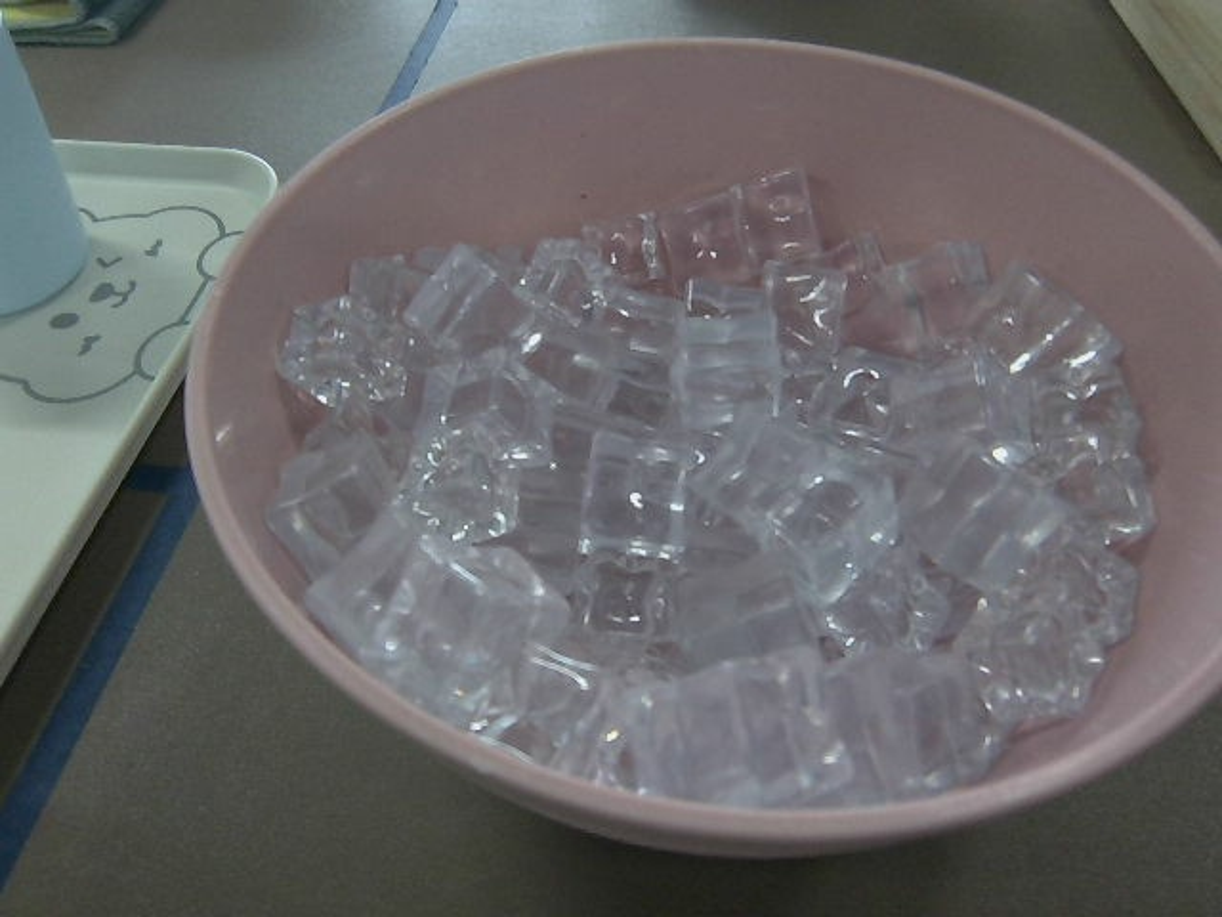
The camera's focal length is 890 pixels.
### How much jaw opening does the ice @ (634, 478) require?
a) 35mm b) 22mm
b) 22mm

